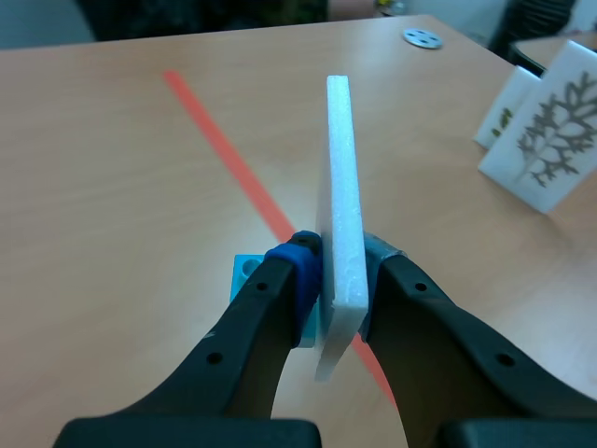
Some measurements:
Input: Is the spot at <31, 346> at a shallower depth than the card located at <344, 215>? Answer yes or no.
Output: no
Input: Is the spot at <138, 340> at a shallower depth than the branching leaf located at <550, 140>? Answer yes or no.
Output: yes
Input: Is the spot at <336, 296> at a shallower depth than the spot at <490, 386>? Answer yes or no.
Output: no
Input: Is the spot at <470, 362> at a shallower depth than the spot at <557, 122>? Answer yes or no.
Output: yes
Input: how far is the card located at <344, 215> from the branching leaf located at <550, 140> in real life
Output: approx. 36.2 cm
Input: So how far away from us is the spot at <89, 280> in this picture?
Output: approx. 26.1 cm
Input: Find the distance between the spot at <470, 362> and the spot at <138, 340>.
Output: approx. 22.8 cm
Input: I'd like to know the distance between the spot at <31, 346> and the spot at <336, 296>.
Output: approx. 23.6 cm
